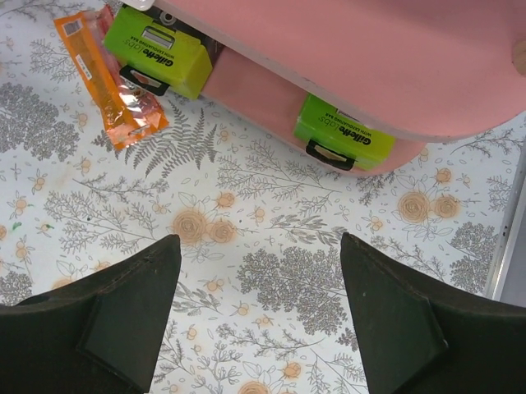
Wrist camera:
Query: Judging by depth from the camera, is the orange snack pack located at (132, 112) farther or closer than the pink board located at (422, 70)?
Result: farther
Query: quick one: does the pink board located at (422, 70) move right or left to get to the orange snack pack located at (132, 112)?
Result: left
